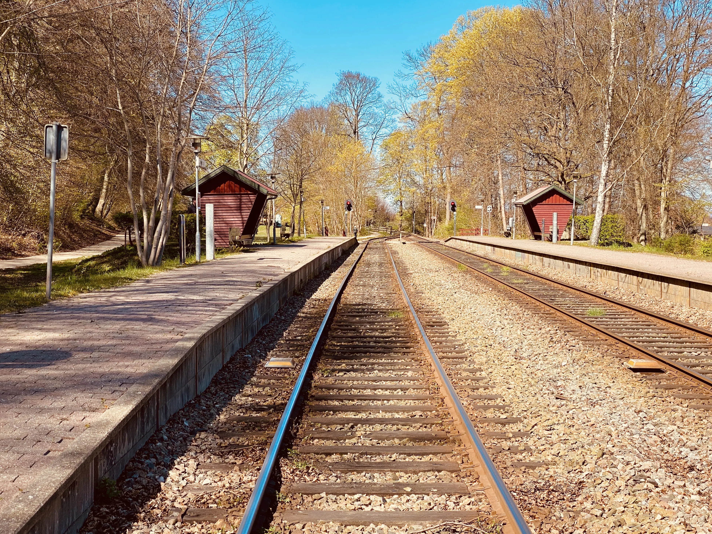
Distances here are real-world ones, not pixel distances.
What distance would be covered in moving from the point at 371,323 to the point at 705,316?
5898 millimetres

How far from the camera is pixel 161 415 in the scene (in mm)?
5033

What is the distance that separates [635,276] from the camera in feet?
47.7

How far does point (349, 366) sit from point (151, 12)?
12799mm

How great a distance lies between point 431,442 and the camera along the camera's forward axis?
15.7ft

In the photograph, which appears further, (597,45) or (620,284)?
(597,45)

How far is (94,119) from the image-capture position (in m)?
15.4

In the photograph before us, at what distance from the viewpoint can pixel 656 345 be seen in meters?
8.43

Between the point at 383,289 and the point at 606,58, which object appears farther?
the point at 606,58

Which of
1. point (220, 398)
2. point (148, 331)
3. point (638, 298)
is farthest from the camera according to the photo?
point (638, 298)

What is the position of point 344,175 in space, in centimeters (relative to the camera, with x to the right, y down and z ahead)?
(-103, -828, 5597)

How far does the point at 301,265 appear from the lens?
16835 millimetres

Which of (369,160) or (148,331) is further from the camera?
(369,160)

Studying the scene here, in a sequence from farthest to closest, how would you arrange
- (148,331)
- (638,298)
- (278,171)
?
(278,171) > (638,298) > (148,331)

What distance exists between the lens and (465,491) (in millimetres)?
3911

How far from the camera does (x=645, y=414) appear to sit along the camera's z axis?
218 inches

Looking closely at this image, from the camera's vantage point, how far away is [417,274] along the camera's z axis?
19045 millimetres

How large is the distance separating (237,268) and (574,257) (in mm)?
10616

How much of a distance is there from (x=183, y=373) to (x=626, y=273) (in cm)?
1230

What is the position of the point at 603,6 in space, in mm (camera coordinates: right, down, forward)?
(11729, -12328, 29256)

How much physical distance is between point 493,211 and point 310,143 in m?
18.0

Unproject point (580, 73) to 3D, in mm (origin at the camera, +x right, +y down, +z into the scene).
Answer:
(11488, -9875, 31591)

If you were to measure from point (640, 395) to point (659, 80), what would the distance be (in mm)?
31387
